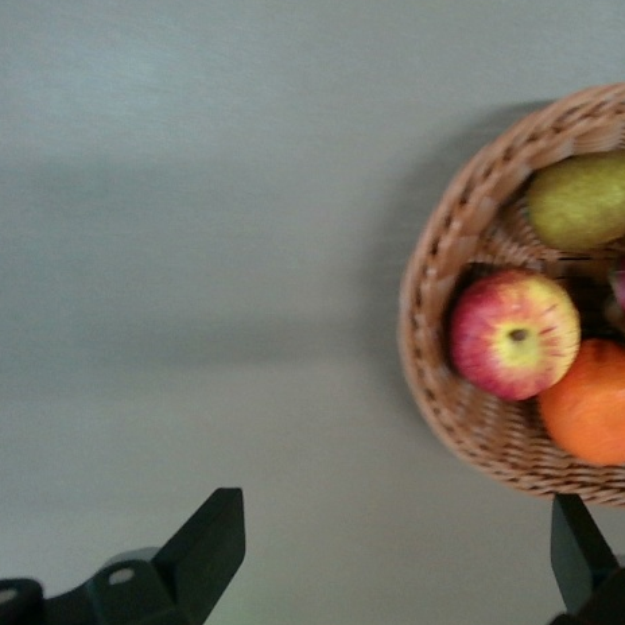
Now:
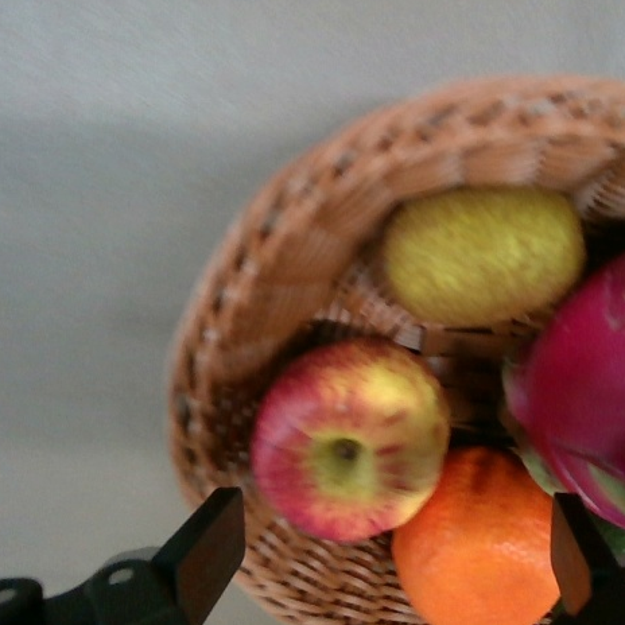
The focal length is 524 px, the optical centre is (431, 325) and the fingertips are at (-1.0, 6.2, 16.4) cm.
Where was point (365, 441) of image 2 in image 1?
[532, 327]
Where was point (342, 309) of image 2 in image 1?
[486, 254]
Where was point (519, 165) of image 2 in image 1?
[610, 138]
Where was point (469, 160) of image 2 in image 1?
[579, 140]
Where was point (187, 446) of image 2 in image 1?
[416, 347]
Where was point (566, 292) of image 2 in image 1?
out of view
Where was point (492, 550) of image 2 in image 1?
[616, 394]
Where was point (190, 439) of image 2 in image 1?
[417, 342]
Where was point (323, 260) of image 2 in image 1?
[483, 219]
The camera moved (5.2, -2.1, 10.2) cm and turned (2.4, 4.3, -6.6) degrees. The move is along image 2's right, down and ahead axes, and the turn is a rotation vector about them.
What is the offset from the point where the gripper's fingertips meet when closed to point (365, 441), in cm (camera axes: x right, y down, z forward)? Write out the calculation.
In image 1: (532, 327)
Lens distortion: small
Without the rotation = (532, 327) rotated by (-2.4, -4.3, 6.6) degrees = (490, 358)
Parallax in x = 490 − 365 = 125 px
Pixels from centre = 490 − 431 = 59 px
Depth = (focal length × move right − pixels from centre × move ahead) / parallax = (524 × 5.2 − 59 × 10.2) / 125 = (2724.8 − 601.8) / 125 = 2123 / 125 = 17.0 cm
Right of the camera = (x − centre x) × depth / focal length = (365 − 431) × 17.0 / 524 = -2.1 cm
Down from the camera = (y − centre y) × depth / focal length = (441 − 325) × 17.0 / 524 = 3.8 cm
Offset = (right, down, depth) − fingertips = (-2.1, 3.8, 17.0) − (-1.0, 6.2, 16.4) = (-1.1, -2.4, 0.6) cm
Would closing now pinch that exact spot? no
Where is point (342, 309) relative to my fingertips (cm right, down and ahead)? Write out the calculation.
In image 1: (486, 254)
Lens distortion: small
Without the rotation = (486, 254) rotated by (-2.4, -4.3, 6.6) degrees = (453, 281)
Parallax in x = 453 − 342 = 111 px
Pixels from centre = 453 − 431 = 22 px
Depth = (focal length × move right − pixels from centre × move ahead) / parallax = (524 × 5.2 − 22 × 10.2) / 111 = (2724.8 − 224.4) / 111 = 2500.4 / 111 = 22.5 cm
Right of the camera = (x − centre x) × depth / focal length = (342 − 431) × 22.5 / 524 = -3.8 cm
Down from the camera = (y − centre y) × depth / focal length = (309 − 325) × 22.5 / 524 = -0.7 cm
Offset = (right, down, depth) − fingertips = (-3.8, -0.7, 22.5) − (-1.0, 6.2, 16.4) = (-2.8, -6.9, 6.1) cm
Would closing now pinch that exact spot? no
